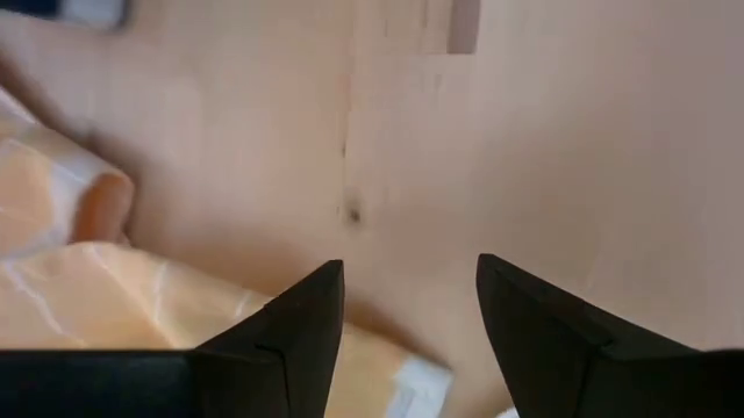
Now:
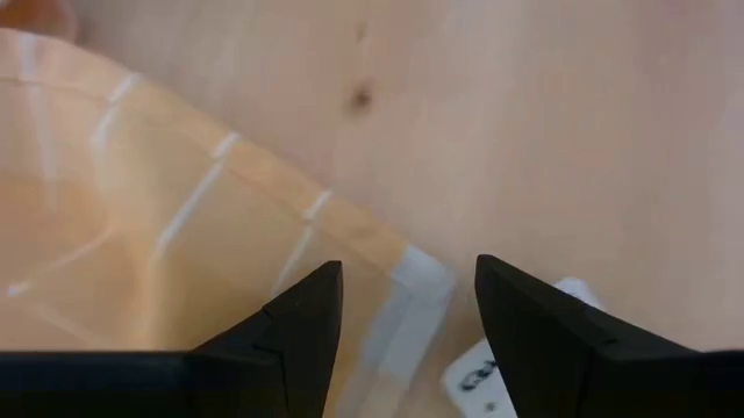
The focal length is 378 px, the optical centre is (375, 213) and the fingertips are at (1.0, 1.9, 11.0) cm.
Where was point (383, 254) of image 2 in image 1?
[387, 360]
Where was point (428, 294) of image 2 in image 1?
[428, 392]
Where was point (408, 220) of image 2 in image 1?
[410, 327]
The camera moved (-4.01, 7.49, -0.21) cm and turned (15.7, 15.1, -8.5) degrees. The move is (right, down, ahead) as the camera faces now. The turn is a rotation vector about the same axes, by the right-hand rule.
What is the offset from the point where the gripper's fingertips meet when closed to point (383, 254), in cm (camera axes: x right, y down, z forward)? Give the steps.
Match in image 1: (387, 360)
Lens distortion: small
Without the rotation = (387, 360) rotated by (-15.7, -15.1, 8.5) degrees = (243, 498)
Disparity in y = 498 − 254 = 244 px
Pixels from centre = 498 − 213 = 285 px
Depth = (focal length × move down − pixels from centre × move ahead) / disparity = (378 × 7.49 − 285 × (-0.21)) / 244 = (2831.22 − (-59.85)) / 244 = 2891.07 / 244 = 11.8 cm
Right of the camera = (x − centre x) × depth / focal length = (383 − 375) × 11.8 / 378 = 0.2 cm
Down from the camera = (y − centre y) × depth / focal length = (254 − 213) × 11.8 / 378 = 1.3 cm
Offset = (right, down, depth) − fingertips = (0.2, 1.3, 11.8) − (1.0, 1.9, 11.0) = (-0.8, -0.6, 0.8) cm
Would the fingertips close on that exact spot? maybe
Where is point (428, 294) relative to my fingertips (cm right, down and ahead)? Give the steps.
Match in image 1: (428, 392)
Lens distortion: small
Without the rotation = (428, 392) rotated by (-15.7, -15.1, 8.5) degrees = (286, 544)
Disparity in y = 544 − 294 = 250 px
Pixels from centre = 544 − 213 = 331 px
Depth = (focal length × move down − pixels from centre × move ahead) / disparity = (378 × 7.49 − 331 × (-0.21)) / 250 = (2831.22 − (-69.51)) / 250 = 2900.73 / 250 = 11.6 cm
Right of the camera = (x − centre x) × depth / focal length = (428 − 375) × 11.6 / 378 = 1.6 cm
Down from the camera = (y − centre y) × depth / focal length = (294 − 213) × 11.6 / 378 = 2.5 cm
Offset = (right, down, depth) − fingertips = (1.6, 2.5, 11.6) − (1.0, 1.9, 11.0) = (0.6, 0.6, 0.6) cm
Would the fingertips close on that exact spot? yes
